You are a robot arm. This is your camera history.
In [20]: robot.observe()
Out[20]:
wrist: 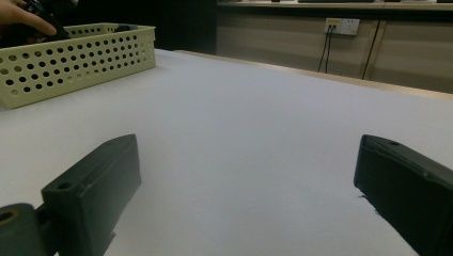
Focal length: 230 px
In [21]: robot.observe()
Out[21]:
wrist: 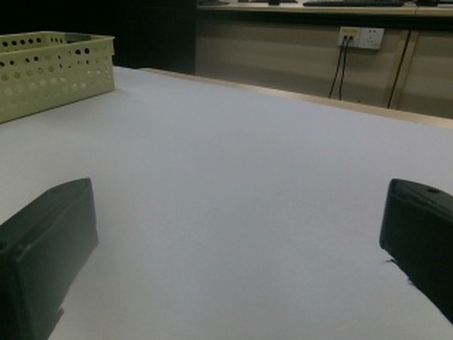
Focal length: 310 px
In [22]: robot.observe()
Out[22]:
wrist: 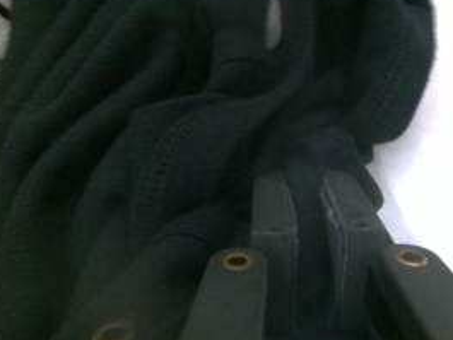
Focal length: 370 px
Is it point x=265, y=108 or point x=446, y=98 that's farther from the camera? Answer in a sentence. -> Seen from the camera, of point x=265, y=108 and point x=446, y=98 the further one is point x=446, y=98.
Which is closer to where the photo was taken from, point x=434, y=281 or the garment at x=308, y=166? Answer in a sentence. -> The nearer to the camera, of point x=434, y=281 and the garment at x=308, y=166, is point x=434, y=281.
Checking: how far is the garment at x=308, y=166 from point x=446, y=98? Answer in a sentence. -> The segment joining the garment at x=308, y=166 and point x=446, y=98 has a length of 9.0 cm.
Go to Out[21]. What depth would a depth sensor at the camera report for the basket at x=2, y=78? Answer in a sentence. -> The range from the camera to the basket at x=2, y=78 is 35.9 cm.
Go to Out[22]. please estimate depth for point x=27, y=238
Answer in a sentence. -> In camera coordinates, point x=27, y=238 has a depth of 10.7 cm.
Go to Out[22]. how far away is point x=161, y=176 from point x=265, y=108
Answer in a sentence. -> In the real scene, point x=265, y=108 and point x=161, y=176 are separated by 3.6 cm, point to point.
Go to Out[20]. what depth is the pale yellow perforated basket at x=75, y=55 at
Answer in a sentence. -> Seen from the camera, the pale yellow perforated basket at x=75, y=55 lies at a depth of 37.8 cm.
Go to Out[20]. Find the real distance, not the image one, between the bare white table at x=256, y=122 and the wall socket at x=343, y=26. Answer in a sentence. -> The bare white table at x=256, y=122 and the wall socket at x=343, y=26 sit about 132.9 cm from each other.
